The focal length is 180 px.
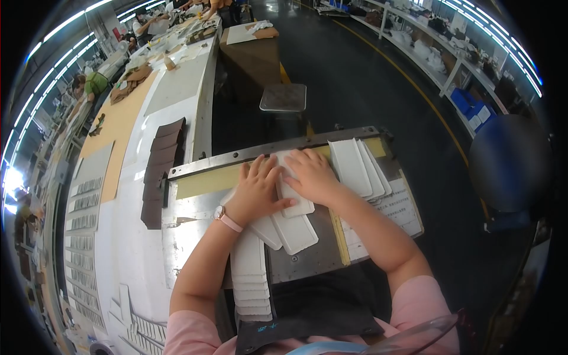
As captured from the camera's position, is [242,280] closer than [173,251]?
Yes

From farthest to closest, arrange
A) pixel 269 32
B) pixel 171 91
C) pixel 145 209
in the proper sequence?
pixel 269 32, pixel 171 91, pixel 145 209

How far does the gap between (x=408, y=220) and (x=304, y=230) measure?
0.254 m

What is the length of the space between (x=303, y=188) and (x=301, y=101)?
2.941 ft

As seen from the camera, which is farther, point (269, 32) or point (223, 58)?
point (223, 58)

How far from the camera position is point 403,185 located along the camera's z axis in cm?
37.7

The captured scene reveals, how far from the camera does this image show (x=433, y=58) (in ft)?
5.456

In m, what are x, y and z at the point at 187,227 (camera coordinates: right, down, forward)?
(-0.214, 0.106, 0.380)

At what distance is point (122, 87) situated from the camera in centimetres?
89.4

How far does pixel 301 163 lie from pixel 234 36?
1427 mm

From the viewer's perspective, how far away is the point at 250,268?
1.063 ft

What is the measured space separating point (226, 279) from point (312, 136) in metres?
0.383

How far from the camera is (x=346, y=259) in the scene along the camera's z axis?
1.073 ft

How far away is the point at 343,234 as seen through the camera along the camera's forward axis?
0.347 m

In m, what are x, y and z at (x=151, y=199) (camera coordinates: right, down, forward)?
(-0.448, 0.063, 0.522)

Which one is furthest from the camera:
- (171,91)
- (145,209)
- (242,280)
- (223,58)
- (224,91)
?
(224,91)

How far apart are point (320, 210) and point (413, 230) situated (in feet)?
0.769

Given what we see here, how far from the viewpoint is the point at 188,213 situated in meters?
0.393

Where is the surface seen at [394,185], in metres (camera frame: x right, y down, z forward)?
(0.279, 0.010, 0.380)

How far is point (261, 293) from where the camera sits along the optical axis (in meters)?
0.305

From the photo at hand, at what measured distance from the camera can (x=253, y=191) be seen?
347mm

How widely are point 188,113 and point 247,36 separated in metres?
0.921
